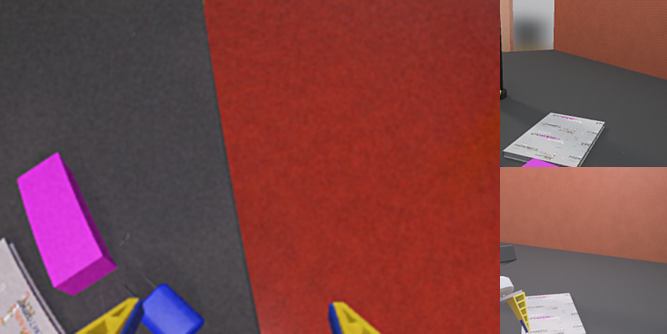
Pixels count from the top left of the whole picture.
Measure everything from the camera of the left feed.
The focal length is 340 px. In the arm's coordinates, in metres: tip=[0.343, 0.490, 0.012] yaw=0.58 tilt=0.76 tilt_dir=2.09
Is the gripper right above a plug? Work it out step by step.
Plug: at (168, 315)
Going straight down, the gripper lands at: (237, 326)
Error right in the image ≈ -0.034 m
Error up in the image ≈ 0.002 m
Image right, in the arm's axes = (cos(yaw), sin(yaw)) = (cos(0.58), sin(0.58)) = (0.836, 0.548)
Image up, in the arm's axes = (-sin(yaw), cos(yaw)) = (-0.548, 0.836)
Move = error right × image right + error up × image up = -0.034 × (0.836, 0.548) + 0.002 × (-0.548, 0.836) = (-0.030, -0.017) m
New position = tip + move = (0.343, 0.490) + (-0.030, -0.017) = (0.313, 0.473) m
Distance to move = √((-0.030)² + (-0.017)²) = 0.034 m
Lined up (within 0.02 m)? 0.034 ≥ 0.02, so no
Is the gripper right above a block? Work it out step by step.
Block: at (63, 227)
Going straight down, the gripper lands at: (237, 326)
Error right in the image ≈ -0.102 m
Error up in the image ≈ 0.045 m
Image right, in the arm's axes = (cos(yaw), sin(yaw)) = (cos(0.58), sin(0.58)) = (0.836, 0.548)
Image up, in the arm's axes = (-sin(yaw), cos(yaw)) = (-0.548, 0.836)
Move = error right × image right + error up × image up = -0.102 × (0.836, 0.548) + 0.045 × (-0.548, 0.836) = (-0.110, -0.018) m
New position = tip + move = (0.343, 0.490) + (-0.110, -0.018) = (0.233, 0.472) m
Distance to move = √((-0.110)² + (-0.018)²) = 0.111 m
Lined up (within 0.02 m)? 0.111 ≥ 0.02, so no
